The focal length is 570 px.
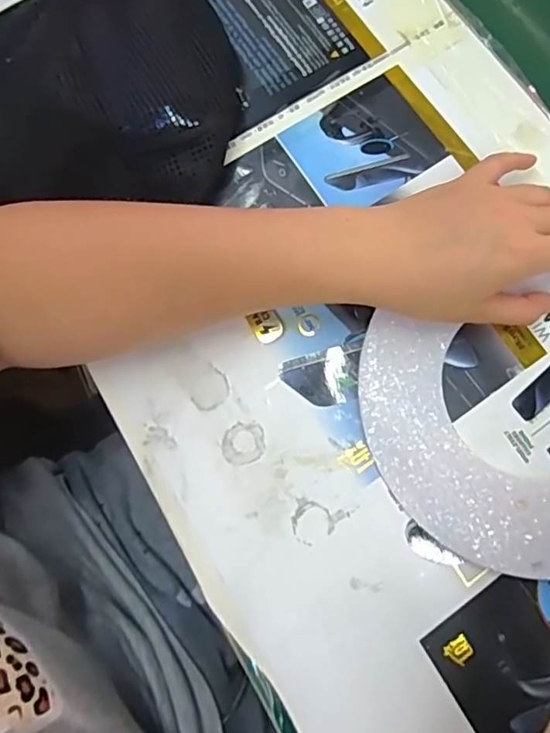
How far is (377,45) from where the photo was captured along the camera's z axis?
0.368m

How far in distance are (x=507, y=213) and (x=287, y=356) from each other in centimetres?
15.3

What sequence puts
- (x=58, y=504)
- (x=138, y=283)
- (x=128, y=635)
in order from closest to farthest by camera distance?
1. (x=138, y=283)
2. (x=128, y=635)
3. (x=58, y=504)

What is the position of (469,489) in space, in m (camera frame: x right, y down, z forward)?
(0.109, 0.063, 0.316)

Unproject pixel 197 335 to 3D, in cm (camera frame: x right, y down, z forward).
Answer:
(-4.2, -2.3, 35.7)

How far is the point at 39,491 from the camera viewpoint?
522mm

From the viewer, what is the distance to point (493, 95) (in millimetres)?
351

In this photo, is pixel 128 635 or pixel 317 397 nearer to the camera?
pixel 317 397

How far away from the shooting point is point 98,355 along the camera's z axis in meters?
0.344

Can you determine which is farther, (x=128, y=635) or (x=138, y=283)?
(x=128, y=635)

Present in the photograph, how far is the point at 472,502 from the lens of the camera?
316mm

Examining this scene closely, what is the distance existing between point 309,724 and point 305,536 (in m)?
0.086

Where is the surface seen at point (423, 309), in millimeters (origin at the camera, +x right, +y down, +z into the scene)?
(82, -33, 301)

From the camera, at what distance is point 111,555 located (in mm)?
480

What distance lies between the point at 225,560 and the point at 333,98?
294 mm

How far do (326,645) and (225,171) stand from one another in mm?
282

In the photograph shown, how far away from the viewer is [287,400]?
346 millimetres

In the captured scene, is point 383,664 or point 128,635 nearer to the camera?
point 383,664

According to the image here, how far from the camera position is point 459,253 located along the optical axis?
276 millimetres

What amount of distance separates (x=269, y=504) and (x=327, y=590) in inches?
2.10

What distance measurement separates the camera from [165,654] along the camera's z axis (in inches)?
17.57

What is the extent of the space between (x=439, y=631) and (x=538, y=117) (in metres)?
0.316

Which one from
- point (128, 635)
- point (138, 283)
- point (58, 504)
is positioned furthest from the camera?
point (58, 504)
